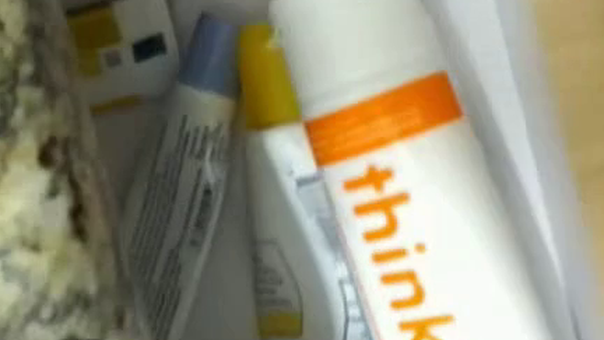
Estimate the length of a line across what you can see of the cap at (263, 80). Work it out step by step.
True size ≈ 2.7 cm
Edge pixels: (252, 26), (273, 126)
Apparent size = sqrt((273 - 252)^2 + (126 - 26)^2) = 102 px
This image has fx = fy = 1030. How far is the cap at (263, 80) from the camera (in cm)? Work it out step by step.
Distance = focal length * true size / apparent size = 1030 * 2.7 / 102 = 27.3 cm
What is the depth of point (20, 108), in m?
0.180
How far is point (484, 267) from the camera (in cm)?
23.6
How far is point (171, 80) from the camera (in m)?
0.283
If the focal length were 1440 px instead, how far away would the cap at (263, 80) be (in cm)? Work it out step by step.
Distance = focal length * true size / apparent size = 1440 * 2.7 / 102 = 38.1 cm
